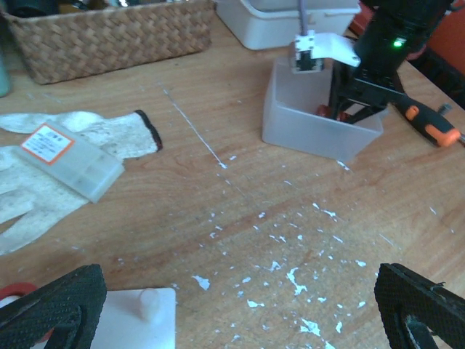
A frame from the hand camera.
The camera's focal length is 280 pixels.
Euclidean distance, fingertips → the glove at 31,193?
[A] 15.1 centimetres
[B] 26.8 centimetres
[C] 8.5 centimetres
B
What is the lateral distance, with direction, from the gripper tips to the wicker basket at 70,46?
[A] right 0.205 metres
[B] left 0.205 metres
B
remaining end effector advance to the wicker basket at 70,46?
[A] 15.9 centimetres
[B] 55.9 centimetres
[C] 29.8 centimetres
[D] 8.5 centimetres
C
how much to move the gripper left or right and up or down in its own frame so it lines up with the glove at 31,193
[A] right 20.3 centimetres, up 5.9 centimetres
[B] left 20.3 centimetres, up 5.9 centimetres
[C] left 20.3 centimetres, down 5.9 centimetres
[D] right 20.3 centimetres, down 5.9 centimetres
C
